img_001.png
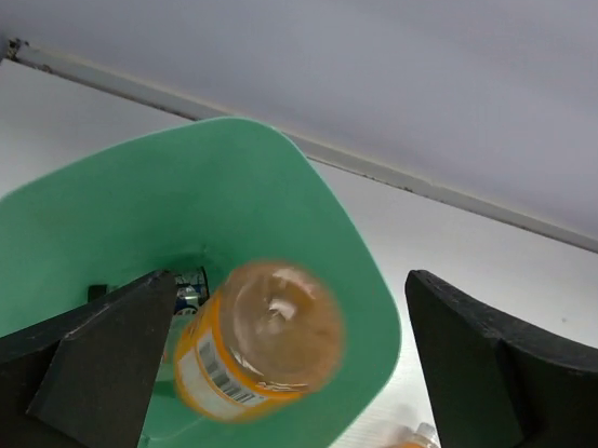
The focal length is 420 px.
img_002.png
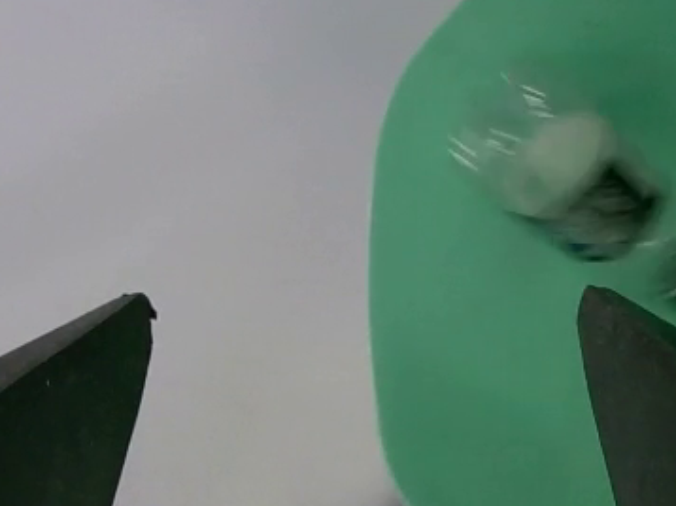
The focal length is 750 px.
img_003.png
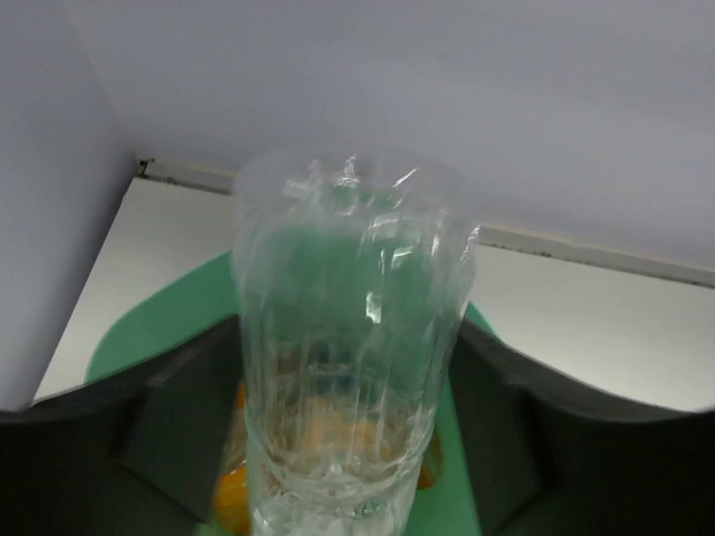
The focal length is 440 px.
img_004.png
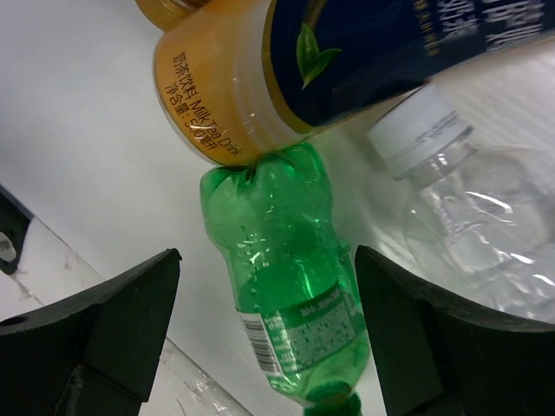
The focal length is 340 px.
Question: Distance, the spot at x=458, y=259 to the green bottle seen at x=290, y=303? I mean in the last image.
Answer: 8.8 centimetres

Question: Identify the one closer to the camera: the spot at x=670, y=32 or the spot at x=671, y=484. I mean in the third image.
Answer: The spot at x=671, y=484

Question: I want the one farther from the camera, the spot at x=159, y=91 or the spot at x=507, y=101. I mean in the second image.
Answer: The spot at x=159, y=91

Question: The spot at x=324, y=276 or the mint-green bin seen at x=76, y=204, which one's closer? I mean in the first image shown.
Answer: The mint-green bin seen at x=76, y=204

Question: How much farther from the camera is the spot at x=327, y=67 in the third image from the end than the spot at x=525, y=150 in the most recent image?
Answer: 36.4 centimetres

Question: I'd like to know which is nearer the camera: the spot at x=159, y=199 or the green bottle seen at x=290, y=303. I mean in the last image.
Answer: The green bottle seen at x=290, y=303

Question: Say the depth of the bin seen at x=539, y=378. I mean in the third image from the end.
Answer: 31.5 centimetres

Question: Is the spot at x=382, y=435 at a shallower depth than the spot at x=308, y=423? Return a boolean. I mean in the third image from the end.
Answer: True

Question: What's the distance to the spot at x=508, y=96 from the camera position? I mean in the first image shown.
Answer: 49.5 centimetres

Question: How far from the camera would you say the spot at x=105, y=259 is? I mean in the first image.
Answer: 36.7 centimetres

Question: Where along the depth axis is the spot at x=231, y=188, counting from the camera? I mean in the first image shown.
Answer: 33.4 centimetres

